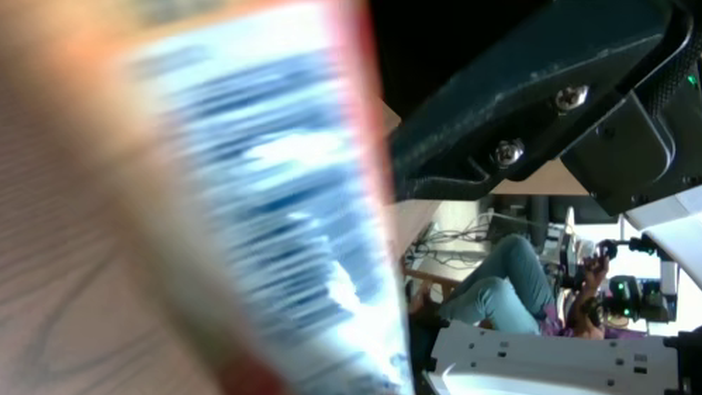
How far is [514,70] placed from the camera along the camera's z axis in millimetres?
86

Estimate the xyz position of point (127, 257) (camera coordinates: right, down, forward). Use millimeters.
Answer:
(-172, 47, 346)

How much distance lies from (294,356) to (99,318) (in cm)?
31.8

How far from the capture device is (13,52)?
0.912 ft

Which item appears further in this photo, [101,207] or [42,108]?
[101,207]

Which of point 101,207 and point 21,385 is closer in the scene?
point 21,385

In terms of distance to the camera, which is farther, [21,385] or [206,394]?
[206,394]

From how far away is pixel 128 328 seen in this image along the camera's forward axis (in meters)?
0.346

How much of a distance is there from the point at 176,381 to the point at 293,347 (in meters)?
0.371

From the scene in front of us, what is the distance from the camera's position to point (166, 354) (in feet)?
1.234

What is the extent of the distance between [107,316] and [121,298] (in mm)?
16

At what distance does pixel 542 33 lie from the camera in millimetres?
88

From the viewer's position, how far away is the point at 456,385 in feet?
1.329

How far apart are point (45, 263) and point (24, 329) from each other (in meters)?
0.043

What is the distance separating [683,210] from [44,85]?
1.216 ft

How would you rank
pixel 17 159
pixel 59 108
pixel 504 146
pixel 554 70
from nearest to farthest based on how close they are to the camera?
pixel 554 70, pixel 504 146, pixel 17 159, pixel 59 108

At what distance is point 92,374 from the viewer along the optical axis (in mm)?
322

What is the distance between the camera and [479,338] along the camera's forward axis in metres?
0.420

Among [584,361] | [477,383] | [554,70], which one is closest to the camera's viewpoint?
[554,70]

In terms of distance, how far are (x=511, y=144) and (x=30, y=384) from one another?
1.088 ft

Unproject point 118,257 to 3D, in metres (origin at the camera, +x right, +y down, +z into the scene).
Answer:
(-0.175, 0.046, 0.339)

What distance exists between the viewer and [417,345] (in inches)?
17.20

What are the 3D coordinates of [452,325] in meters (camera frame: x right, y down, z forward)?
(0.098, 0.124, 0.445)
